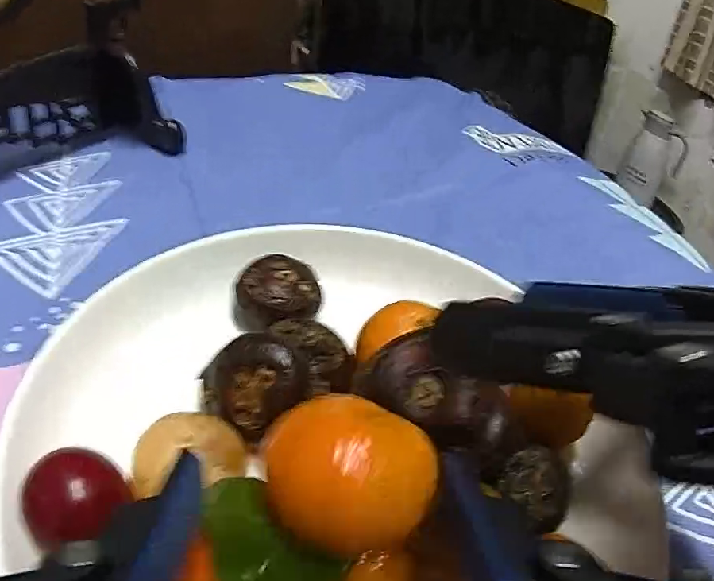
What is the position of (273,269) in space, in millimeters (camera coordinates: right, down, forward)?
(-38, -10, 223)

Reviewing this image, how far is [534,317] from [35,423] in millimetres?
165

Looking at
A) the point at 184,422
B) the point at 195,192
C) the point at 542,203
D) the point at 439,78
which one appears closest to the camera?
the point at 184,422

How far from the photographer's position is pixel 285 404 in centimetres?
16.5

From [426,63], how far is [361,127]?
2.686 feet

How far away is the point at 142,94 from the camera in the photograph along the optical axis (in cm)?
36.6

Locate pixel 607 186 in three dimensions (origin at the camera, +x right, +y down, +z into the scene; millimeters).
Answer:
(273, -118, 475)

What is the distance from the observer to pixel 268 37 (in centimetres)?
104.1

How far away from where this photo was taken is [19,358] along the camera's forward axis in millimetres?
198

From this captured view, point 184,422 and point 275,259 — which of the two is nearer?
point 184,422

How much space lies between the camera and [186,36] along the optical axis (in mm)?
957

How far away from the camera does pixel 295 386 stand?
6.57 inches

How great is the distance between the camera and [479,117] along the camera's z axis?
557mm

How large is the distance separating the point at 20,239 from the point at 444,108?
1.551 feet

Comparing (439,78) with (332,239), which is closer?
(332,239)

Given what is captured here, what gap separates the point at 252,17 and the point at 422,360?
3.586 ft

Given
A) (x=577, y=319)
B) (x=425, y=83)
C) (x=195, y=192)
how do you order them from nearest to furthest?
(x=577, y=319)
(x=195, y=192)
(x=425, y=83)

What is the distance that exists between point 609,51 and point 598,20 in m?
0.121

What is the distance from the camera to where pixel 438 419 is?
0.155 metres

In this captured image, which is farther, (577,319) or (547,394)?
(547,394)

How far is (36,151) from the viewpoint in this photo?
13.55 inches

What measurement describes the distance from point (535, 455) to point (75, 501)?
0.162 meters

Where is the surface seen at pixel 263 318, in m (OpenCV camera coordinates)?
(-0.042, 0.012, 0.215)
